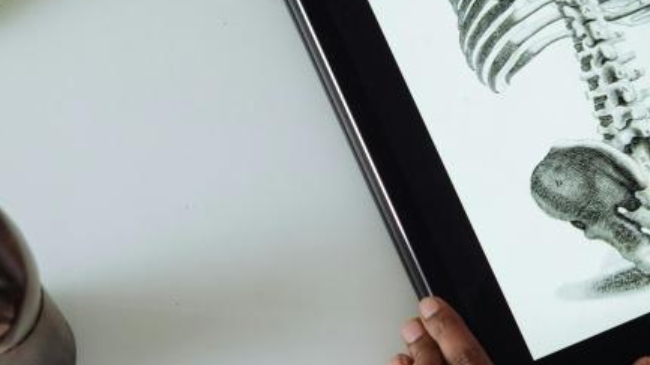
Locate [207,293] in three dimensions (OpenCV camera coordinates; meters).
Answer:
(-0.06, 0.05, 0.58)

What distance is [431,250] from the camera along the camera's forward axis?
0.57 meters

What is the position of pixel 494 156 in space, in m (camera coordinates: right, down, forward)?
(0.08, -0.01, 0.58)

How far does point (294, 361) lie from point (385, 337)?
0.05 meters

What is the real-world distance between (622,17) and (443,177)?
5.0 inches

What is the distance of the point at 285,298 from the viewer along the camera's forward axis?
59cm

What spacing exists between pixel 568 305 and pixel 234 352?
6.4 inches

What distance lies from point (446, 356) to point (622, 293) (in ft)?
0.31

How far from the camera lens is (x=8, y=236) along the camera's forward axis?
42 centimetres

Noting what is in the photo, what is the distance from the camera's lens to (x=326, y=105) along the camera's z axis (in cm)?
61

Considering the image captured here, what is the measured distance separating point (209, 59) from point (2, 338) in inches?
8.3

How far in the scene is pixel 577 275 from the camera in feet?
1.88

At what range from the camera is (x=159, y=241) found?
0.58 metres

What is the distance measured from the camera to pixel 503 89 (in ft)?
1.94

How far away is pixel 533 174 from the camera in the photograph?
582 millimetres

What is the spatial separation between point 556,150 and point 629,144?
4 centimetres

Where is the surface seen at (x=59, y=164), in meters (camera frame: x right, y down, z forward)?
(-0.13, -0.01, 0.59)

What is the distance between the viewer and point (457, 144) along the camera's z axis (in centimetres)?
58
